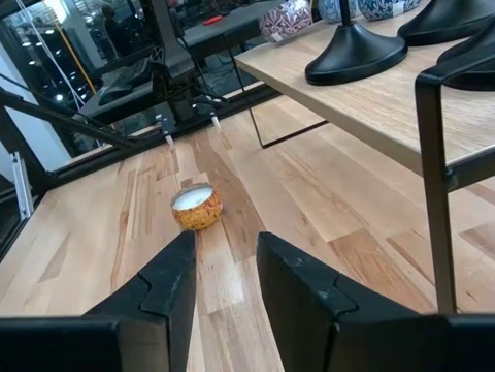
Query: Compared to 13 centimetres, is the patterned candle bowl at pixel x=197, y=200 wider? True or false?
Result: false
